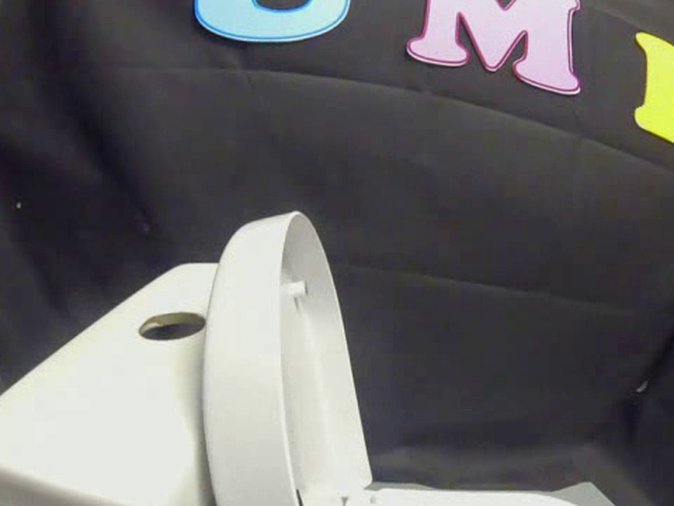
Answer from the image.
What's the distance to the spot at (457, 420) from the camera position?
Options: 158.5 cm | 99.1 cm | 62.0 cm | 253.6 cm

99.1 cm

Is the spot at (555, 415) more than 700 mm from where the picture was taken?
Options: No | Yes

Yes

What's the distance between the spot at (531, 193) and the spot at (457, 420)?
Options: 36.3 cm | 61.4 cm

61.4 cm

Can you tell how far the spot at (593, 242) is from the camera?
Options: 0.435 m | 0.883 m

0.883 m

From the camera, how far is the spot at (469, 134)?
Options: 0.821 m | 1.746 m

0.821 m

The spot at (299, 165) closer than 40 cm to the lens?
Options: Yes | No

No

